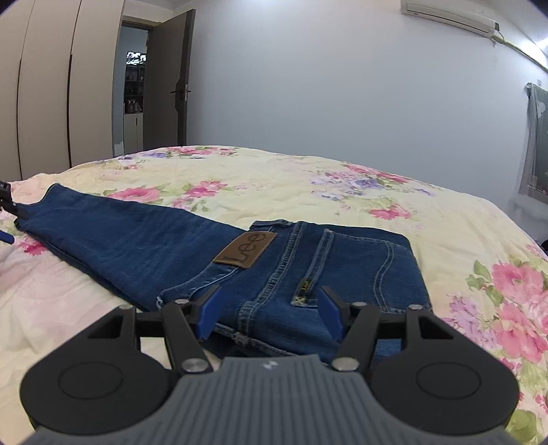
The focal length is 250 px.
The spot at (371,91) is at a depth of 1730 mm.
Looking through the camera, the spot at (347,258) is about 287 mm away.
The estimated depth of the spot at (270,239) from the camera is 324 mm.
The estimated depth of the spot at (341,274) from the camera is 263 mm.
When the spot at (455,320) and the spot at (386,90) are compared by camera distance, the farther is the spot at (386,90).
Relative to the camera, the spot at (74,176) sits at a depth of 660 mm.
